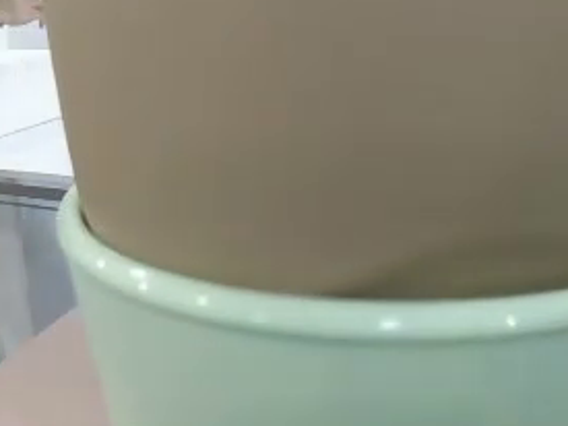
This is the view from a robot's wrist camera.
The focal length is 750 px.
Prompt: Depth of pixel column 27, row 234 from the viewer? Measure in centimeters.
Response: 204.0

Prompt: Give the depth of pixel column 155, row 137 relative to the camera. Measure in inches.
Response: 2.4

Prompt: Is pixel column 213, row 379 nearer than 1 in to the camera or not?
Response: No.

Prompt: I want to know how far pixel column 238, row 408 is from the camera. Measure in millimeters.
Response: 65

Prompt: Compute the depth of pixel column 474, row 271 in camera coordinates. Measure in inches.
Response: 2.3

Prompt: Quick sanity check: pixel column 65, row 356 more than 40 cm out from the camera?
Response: Yes.

